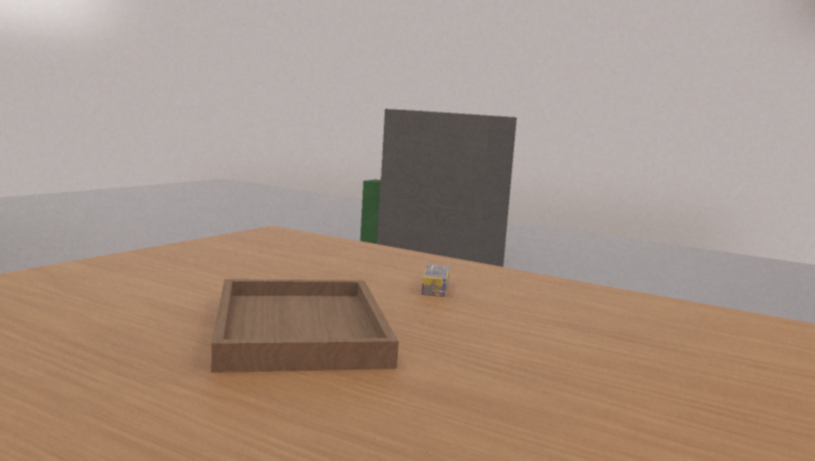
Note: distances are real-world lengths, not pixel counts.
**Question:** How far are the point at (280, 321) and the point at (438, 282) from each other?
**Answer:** Approx. 16.5 centimetres

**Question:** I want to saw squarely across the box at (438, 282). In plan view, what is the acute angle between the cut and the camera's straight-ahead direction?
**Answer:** Approx. 83°

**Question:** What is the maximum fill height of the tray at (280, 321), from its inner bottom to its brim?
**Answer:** Approx. 1.2 centimetres

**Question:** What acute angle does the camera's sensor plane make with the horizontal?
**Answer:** Approx. 80°

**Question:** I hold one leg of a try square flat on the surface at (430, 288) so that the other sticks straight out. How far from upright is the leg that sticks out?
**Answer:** Approx. 90°

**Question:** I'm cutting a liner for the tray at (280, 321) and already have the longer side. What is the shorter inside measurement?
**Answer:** Approx. 10.1 centimetres

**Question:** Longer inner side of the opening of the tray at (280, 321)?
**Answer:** Approx. 13.7 centimetres

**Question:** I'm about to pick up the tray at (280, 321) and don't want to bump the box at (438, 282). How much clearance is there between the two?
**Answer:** Approx. 5.8 centimetres

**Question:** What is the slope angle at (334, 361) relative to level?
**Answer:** Approx. 90°

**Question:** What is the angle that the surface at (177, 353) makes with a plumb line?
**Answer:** Approx. 90°

